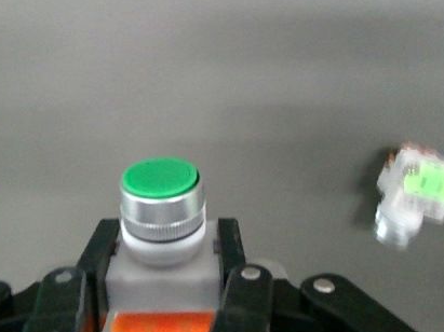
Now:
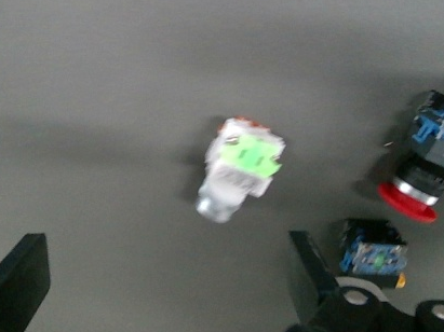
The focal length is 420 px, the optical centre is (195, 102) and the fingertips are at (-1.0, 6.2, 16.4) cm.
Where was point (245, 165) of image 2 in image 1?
[426, 192]
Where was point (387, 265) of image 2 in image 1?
out of view
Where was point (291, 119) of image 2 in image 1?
out of view
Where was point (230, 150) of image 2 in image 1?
[411, 179]
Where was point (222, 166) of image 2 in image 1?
[404, 195]
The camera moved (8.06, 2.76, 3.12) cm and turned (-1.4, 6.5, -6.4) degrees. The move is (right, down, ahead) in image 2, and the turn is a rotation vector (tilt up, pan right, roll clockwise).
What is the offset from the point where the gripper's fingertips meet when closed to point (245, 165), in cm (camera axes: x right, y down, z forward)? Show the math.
In image 1: (426, 192)
Lens distortion: small
Corrected for the turn = (426, 192) rotated by (1.4, -6.5, 6.4) degrees = (356, 198)
Disparity in x = 356 - 245 = 111 px
Pixels from centre = 356 - 195 = 161 px
Depth = (focal length · move right - pixels from centre · move ahead) / disparity = (420 · 8.06 - 161 · 3.12) / 111 = (3385.2 - 502.32) / 111 = 2882.88 / 111 = 26.0 cm
Right of the camera = (x - centre x) · depth / focal length = (245 - 195) · 26.0 / 420 = 3.1 cm
Down from the camera = (y - centre y) · depth / focal length = (165 - 102) · 26.0 / 420 = 3.9 cm
From the fingertips = (right, down, depth) - fingertips = (3.1, 3.9, 26.0) - (-1.0, 6.2, 16.4) = (4.1, -2.3, 9.6) cm
Between the fingers? no
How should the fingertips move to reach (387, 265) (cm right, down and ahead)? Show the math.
In image 1: out of view, so can't triangulate
Depth by eye ≈ 28.4 cm
Right of the camera ≈ 13.1 cm
Down from the camera ≈ 11.2 cm
From the fingertips = (right, down, depth) - fingertips = (13.1, 11.2, 28.4) - (-1.0, 6.2, 16.4) = (14.1, 5.0, 12.0) cm
Between the fingers? no
